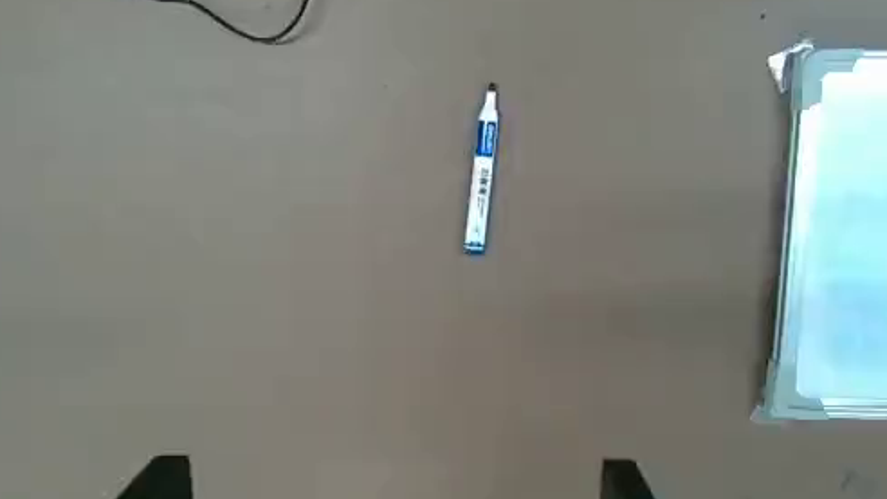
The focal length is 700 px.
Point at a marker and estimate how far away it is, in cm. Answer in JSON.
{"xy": [489, 116], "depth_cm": 55.4}
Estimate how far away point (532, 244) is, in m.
0.57
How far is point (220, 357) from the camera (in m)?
0.60
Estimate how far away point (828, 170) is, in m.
0.55
